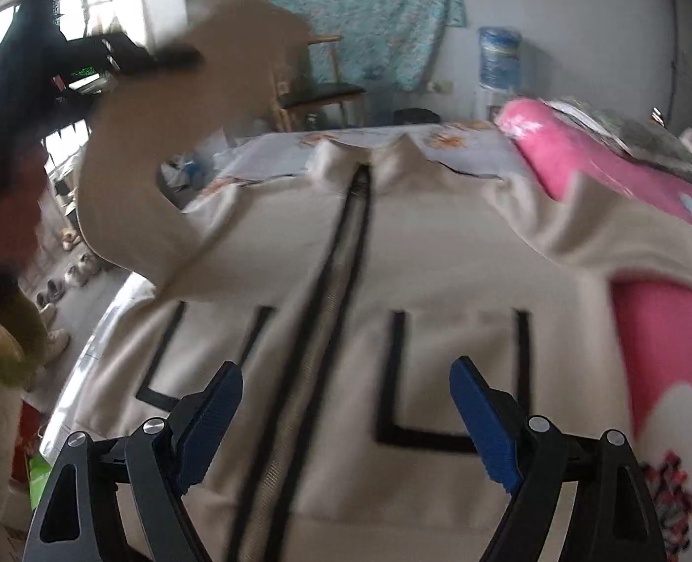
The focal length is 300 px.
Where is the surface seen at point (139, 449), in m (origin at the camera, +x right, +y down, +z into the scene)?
(-0.054, 0.044, 0.056)

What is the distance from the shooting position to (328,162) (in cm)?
42.5

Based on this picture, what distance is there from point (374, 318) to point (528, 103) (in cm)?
72.8

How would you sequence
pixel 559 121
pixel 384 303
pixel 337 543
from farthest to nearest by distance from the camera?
pixel 559 121, pixel 384 303, pixel 337 543

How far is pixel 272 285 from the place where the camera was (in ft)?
0.979

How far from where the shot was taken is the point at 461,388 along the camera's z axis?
10.0 cm

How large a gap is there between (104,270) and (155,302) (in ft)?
4.688

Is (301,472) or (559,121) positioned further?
(559,121)

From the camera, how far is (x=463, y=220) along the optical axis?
1.077 feet

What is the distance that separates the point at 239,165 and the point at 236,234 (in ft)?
0.920

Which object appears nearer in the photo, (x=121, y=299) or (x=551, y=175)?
(x=121, y=299)

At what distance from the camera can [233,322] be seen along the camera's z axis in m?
0.275

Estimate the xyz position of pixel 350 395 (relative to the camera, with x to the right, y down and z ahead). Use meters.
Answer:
(0.004, 0.084, 0.212)

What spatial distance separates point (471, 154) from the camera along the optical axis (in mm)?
466

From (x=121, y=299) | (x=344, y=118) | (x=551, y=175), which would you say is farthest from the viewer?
(x=344, y=118)

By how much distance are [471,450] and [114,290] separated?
1512mm

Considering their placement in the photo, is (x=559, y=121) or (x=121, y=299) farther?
(x=559, y=121)

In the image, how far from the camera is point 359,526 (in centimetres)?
14.7

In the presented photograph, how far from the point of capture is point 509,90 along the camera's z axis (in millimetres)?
1332

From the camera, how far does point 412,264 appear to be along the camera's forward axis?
0.292 meters

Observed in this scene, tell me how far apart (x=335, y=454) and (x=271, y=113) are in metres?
2.071

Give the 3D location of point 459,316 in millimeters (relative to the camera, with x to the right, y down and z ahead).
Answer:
(95, 30, 242)

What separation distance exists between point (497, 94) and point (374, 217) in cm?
166.7
